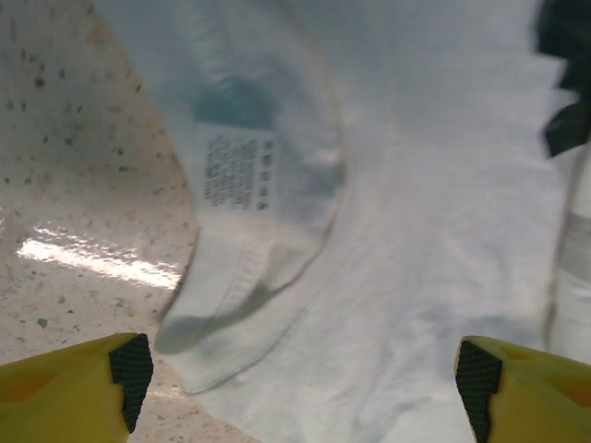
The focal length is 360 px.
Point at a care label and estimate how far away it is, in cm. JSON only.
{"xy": [236, 156], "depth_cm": 13.0}
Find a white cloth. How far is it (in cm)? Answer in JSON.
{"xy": [315, 325], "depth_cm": 17.9}
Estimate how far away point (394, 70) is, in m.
0.135
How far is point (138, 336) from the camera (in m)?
0.089
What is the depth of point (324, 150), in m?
0.140
